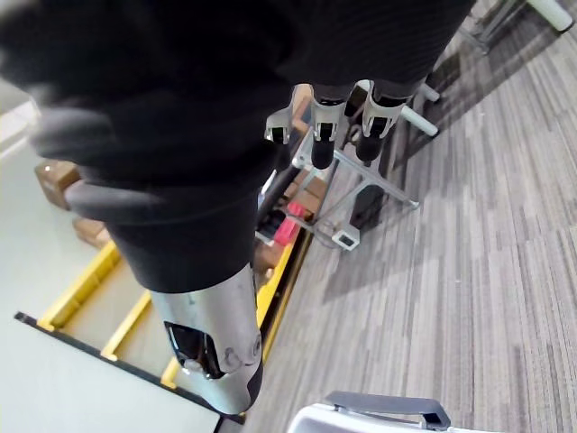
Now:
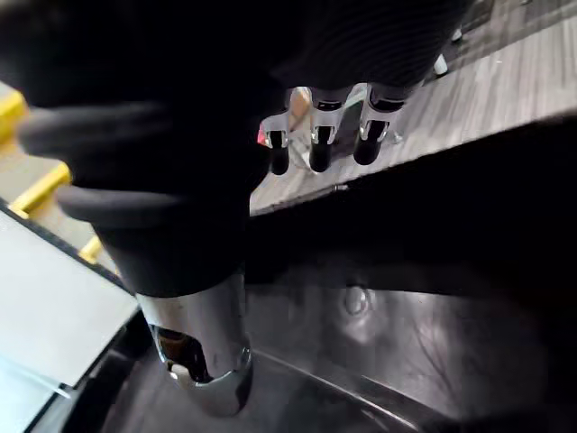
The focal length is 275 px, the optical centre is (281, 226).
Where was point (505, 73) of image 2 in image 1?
[491, 124]
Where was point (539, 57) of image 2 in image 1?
[517, 103]
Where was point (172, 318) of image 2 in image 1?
on the gripper
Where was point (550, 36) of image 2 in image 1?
[520, 81]
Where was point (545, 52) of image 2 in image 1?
[522, 97]
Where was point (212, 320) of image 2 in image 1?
on the gripper
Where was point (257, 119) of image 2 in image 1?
on the gripper
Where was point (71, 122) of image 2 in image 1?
on the gripper
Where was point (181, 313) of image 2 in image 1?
on the gripper
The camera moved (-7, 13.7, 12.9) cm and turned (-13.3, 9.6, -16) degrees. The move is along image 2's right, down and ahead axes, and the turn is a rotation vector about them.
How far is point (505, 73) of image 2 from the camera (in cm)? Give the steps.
In image 1: (491, 124)
Lens distortion: small
Without the rotation = (491, 124) rotated by (13.3, -9.6, 16) degrees = (467, 119)
Shift in y = 119 - 73 = 46 px
Pixels from centre = 119 - 226 = -107 px
Depth = (focal length · move down - pixels from centre · move ahead) / shift = (275 · 13.7 - (-107) · 12.9) / 46 = (3767.5 - (-1380.3)) / 46 = 5147.8 / 46 = 111.9 cm
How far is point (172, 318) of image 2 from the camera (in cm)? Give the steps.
In image 1: it moves with the camera, so can't triangulate
Depth ≈ 6.7 cm
